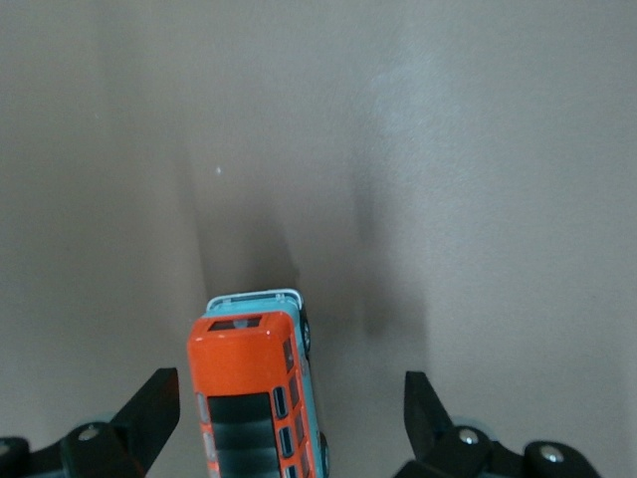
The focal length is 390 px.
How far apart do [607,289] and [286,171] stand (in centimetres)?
17.7

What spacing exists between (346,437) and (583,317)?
0.143 meters

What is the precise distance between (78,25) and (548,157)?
254mm

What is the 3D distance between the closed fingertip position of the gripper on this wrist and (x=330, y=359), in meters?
0.052

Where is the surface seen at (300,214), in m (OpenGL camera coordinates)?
(-0.011, 0.014, -0.205)

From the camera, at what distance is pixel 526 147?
19.2 centimetres

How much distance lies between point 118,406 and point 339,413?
5.15 inches

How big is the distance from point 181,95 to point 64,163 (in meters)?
0.078

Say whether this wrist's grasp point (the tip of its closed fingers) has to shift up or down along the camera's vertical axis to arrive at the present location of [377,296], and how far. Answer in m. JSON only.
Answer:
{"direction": "up", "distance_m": 0.030}

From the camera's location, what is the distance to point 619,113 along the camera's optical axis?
0.614ft

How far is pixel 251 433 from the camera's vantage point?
148mm

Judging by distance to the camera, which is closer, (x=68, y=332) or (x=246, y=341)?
(x=246, y=341)

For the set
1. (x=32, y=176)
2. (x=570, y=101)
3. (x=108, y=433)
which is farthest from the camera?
(x=32, y=176)

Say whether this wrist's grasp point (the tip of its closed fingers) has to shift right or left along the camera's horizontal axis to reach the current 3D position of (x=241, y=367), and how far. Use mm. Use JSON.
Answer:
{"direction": "left", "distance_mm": 19}

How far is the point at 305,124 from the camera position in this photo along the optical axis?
0.199 m

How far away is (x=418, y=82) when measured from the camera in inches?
7.59

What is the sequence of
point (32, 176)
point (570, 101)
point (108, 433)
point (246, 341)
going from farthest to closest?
1. point (32, 176)
2. point (570, 101)
3. point (246, 341)
4. point (108, 433)

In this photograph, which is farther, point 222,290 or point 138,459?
point 222,290

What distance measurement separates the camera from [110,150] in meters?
0.209

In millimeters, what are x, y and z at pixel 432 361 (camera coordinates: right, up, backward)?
(60, -66, -208)

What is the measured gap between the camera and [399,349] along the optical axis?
20.9cm

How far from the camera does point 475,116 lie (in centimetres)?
19.2

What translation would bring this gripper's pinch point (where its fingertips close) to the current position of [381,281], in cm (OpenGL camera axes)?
(4.3, 3.8, -4.2)

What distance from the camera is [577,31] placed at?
184mm

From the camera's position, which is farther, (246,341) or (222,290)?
(222,290)

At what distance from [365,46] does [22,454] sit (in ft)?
0.675

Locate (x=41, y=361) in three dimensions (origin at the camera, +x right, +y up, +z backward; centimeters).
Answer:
(-16.7, -7.2, -22.7)
